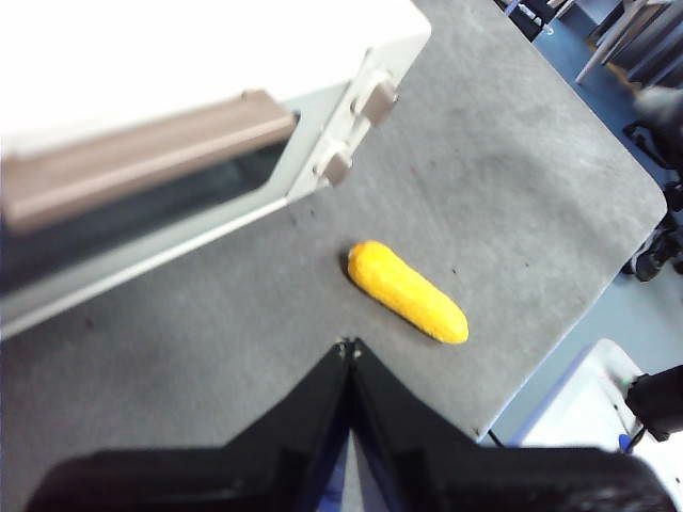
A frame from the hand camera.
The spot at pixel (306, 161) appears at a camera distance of 38.3 cm.
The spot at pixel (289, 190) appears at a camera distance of 41.7 cm.
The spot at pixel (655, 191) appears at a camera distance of 79.2 cm.
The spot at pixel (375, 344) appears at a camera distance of 43.4 cm.
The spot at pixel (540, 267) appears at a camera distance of 58.2 cm.
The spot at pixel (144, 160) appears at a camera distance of 20.1 cm.
